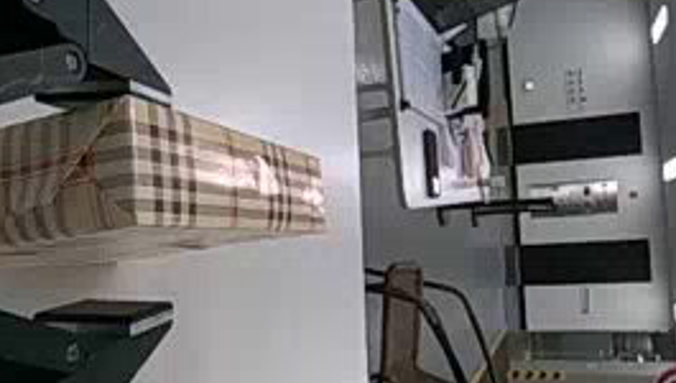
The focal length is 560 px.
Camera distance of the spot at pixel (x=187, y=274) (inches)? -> 12.3in
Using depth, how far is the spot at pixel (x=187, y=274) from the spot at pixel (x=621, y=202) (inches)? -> 390.0in
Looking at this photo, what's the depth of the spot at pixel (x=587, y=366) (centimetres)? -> 728.0cm
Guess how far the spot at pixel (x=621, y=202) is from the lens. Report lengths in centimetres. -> 892.5cm
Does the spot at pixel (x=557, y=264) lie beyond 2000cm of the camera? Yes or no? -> no
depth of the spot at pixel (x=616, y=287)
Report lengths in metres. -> 8.939m
